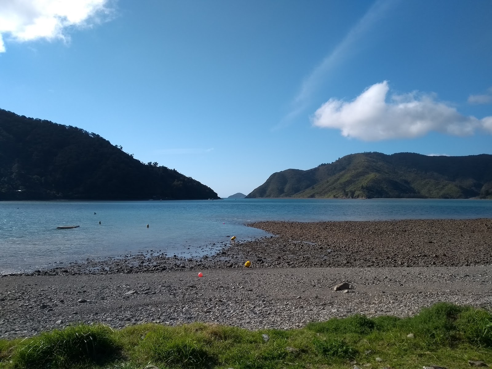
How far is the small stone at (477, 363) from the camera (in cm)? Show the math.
Endpoints: (468, 363), (486, 363)
Real size ≈ 27.7 cm
Apparent size = 486 - 468 = 18 px
Focal length ≈ 330 px
Distance from the camera = focal length * real size / apparent size = 330 * 27.7 / 18 = 507.8 cm
